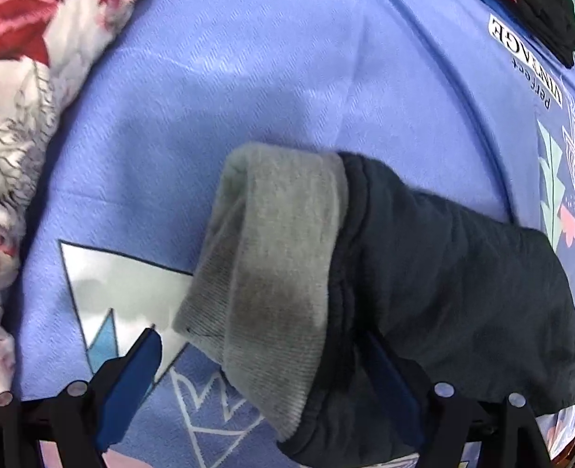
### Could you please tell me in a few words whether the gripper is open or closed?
It is open.

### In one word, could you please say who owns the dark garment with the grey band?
Unknown.

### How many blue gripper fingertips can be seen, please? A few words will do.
Two blue fingertips.

### How much distance lies between the grey ribbed cuff at [269, 275] and point [401, 370], point to point in mm? No need to be exact.
55

### Please verify whether the lens is less than 260 mm from the bed sheet at [259, 73].
yes

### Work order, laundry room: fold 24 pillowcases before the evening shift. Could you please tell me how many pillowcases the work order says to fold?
The work order says to fold 24 pillowcases.

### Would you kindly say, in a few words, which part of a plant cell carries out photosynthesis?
The chloroplast.

